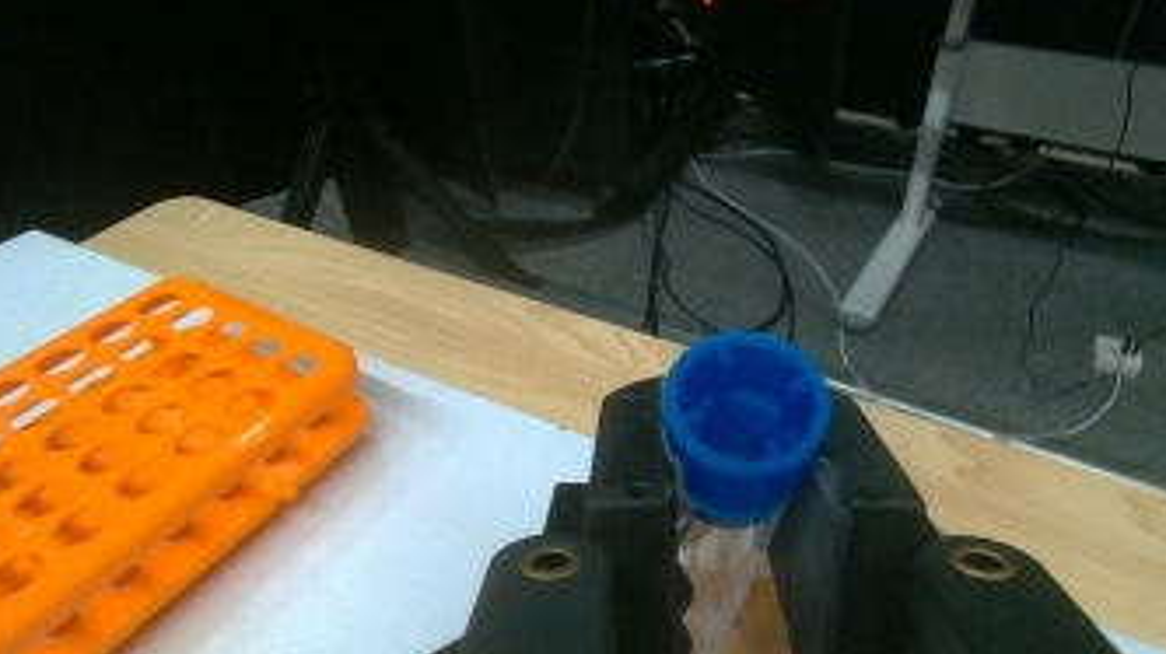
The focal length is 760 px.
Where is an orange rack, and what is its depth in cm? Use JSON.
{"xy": [99, 466], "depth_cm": 27.1}
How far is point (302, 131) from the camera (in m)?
1.473
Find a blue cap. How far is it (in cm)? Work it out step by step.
Location: (747, 407)
Edges: (747, 333), (747, 522)
Apparent span = 522 − 333 = 189 px
Real span ≈ 2.2 cm
Distance = focal length × real span / apparent span = 760 × 2.2 / 189 = 8.8 cm
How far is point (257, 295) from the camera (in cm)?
45.8
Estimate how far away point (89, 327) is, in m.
0.324
